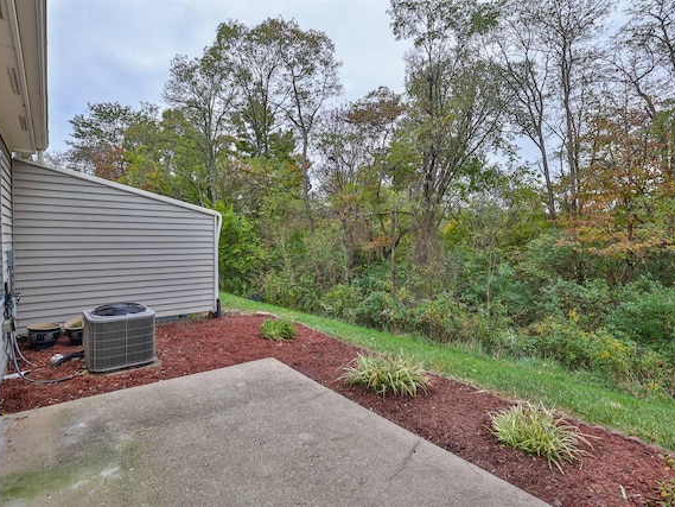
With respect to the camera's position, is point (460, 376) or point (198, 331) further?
point (198, 331)

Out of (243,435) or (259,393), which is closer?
(243,435)

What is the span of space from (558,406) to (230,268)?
9.78 m

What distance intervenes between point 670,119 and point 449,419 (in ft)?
27.2

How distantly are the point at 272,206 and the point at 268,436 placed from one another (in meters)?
9.37

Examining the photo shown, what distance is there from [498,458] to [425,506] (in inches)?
27.6

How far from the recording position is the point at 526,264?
8.16m

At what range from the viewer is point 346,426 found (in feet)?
7.85

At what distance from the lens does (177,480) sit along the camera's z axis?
5.86 ft

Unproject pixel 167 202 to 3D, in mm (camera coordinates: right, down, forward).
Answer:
(-2486, -746, 5139)

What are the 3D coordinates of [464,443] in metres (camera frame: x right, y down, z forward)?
(0.80, 1.20, 2.28)

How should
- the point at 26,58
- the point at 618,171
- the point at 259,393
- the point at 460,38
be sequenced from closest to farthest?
the point at 26,58 < the point at 259,393 < the point at 618,171 < the point at 460,38

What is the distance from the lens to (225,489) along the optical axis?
68.1 inches

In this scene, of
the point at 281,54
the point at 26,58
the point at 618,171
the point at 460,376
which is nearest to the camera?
the point at 26,58

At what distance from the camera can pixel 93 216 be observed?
4511mm

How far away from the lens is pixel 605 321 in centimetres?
632

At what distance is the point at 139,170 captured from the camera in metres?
13.5

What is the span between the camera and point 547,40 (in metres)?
9.31

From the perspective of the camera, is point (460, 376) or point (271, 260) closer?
point (460, 376)

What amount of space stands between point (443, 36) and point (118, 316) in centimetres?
951

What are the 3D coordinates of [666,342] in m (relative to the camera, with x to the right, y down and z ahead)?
(4.97, 1.35, 5.54)

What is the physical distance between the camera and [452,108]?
891cm

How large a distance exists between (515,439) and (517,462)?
7.0 inches
